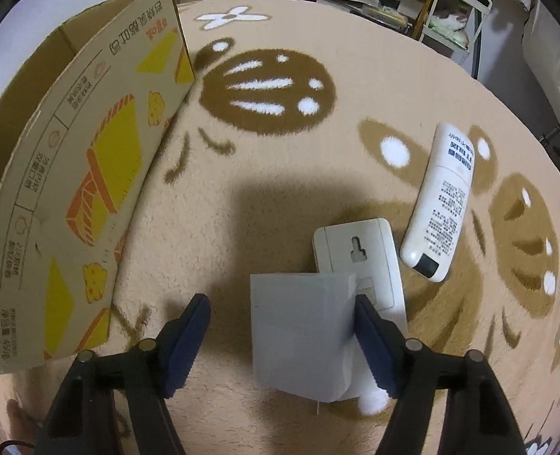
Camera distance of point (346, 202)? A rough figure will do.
about 6 inches
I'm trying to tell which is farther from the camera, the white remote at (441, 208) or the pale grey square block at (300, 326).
the white remote
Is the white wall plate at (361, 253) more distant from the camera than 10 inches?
no
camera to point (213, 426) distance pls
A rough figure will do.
about 4 inches
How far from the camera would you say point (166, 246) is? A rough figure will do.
about 6 inches
